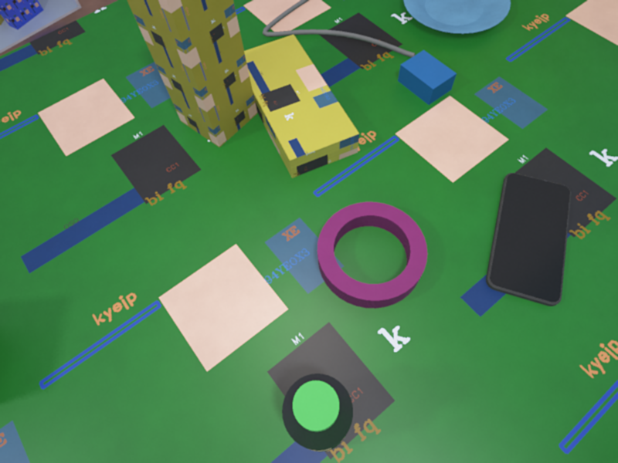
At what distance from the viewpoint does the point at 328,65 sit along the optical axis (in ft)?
1.919

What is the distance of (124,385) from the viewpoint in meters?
0.400

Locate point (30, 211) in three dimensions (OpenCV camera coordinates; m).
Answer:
(-0.322, -0.024, 0.496)

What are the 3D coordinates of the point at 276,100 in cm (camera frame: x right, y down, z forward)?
(-3.8, -15.6, 51.2)

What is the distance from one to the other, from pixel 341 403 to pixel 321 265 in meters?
0.153

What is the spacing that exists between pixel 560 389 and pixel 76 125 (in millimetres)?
618

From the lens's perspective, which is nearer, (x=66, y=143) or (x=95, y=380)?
(x=95, y=380)

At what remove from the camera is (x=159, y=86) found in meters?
0.581

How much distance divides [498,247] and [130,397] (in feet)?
1.266

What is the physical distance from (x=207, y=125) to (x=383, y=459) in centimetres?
38.9

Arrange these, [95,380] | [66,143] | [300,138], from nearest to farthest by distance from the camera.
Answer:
[95,380] < [300,138] < [66,143]

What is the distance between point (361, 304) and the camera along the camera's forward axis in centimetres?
41.7

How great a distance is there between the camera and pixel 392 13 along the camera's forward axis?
24.79 inches

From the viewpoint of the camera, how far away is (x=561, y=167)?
0.491m

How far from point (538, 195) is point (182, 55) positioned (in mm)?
395

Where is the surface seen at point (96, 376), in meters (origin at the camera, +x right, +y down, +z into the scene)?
(-0.200, 0.137, 0.405)

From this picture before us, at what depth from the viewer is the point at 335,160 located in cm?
50.7

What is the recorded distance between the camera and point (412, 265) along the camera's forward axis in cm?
41.7

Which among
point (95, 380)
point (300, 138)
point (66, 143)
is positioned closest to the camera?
point (95, 380)

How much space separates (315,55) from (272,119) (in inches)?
6.24

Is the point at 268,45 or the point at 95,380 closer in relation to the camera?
the point at 95,380

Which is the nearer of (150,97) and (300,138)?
(300,138)

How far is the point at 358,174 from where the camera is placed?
499 mm
